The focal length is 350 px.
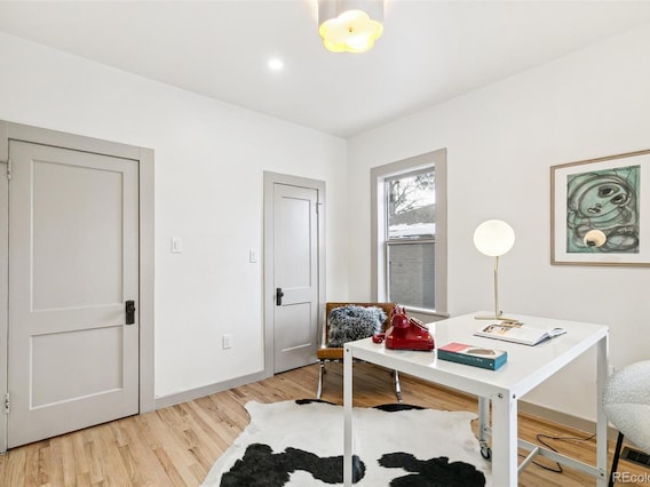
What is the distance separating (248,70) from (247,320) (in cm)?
223

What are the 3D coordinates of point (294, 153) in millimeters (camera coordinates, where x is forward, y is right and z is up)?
(3845, -338, 995)

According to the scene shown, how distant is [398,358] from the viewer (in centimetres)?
143

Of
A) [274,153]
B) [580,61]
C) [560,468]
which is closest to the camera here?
[560,468]

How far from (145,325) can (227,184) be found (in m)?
1.41

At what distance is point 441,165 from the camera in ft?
11.0

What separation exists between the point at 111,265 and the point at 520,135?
3.37 metres

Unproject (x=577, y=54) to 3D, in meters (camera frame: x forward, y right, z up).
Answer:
(2.50, 1.80, 1.35)

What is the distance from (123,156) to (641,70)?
3.66m

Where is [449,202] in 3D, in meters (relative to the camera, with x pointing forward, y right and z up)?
(3.30, 1.17, 0.38)

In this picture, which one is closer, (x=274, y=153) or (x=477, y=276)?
(x=477, y=276)

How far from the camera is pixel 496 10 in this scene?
2.07 m

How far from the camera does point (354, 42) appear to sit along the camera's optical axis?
1.92m

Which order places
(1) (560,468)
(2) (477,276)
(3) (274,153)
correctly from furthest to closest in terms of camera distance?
(3) (274,153) → (2) (477,276) → (1) (560,468)

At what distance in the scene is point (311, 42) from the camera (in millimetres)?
2358

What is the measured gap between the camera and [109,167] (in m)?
2.64

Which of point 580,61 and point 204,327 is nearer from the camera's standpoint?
point 580,61

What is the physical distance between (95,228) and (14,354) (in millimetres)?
965

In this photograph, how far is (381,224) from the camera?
13.3 feet

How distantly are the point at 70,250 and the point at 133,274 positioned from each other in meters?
0.45

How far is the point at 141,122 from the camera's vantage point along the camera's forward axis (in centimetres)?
281

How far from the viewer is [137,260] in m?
2.76

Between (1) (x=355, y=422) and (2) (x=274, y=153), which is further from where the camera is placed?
(2) (x=274, y=153)
